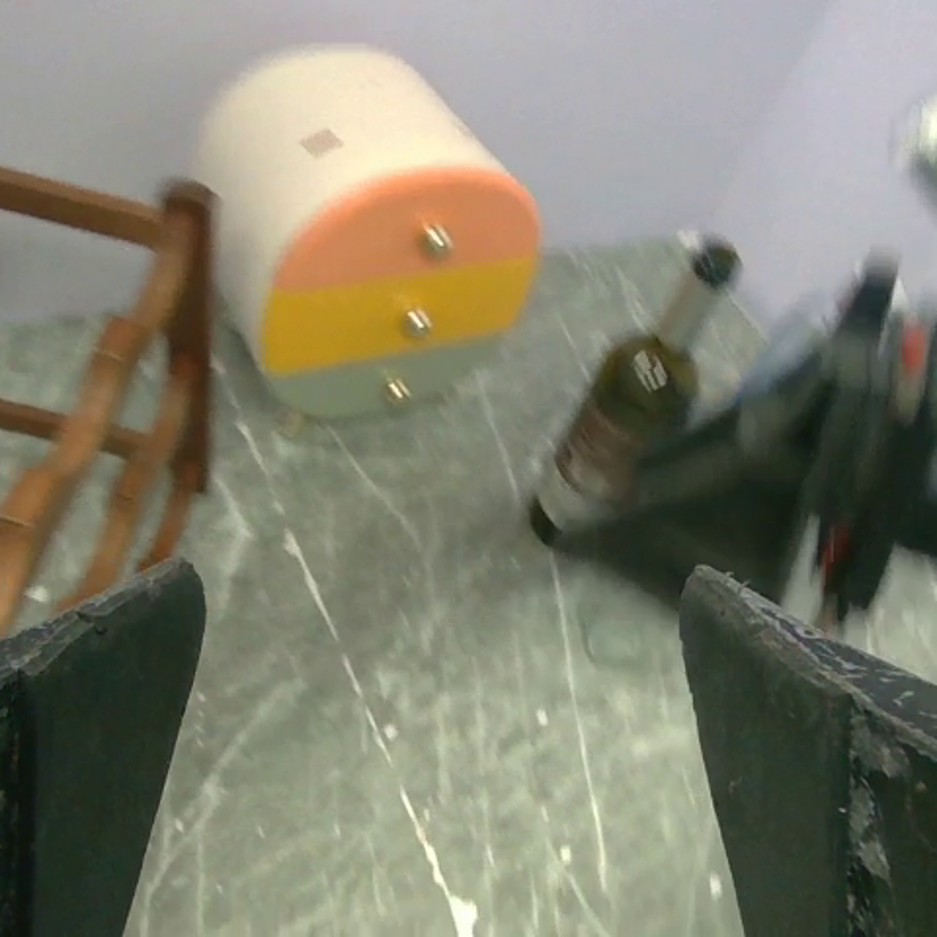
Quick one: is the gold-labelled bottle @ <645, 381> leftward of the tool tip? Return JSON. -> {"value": false}
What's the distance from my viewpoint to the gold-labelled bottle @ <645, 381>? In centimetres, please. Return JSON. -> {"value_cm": 56.8}
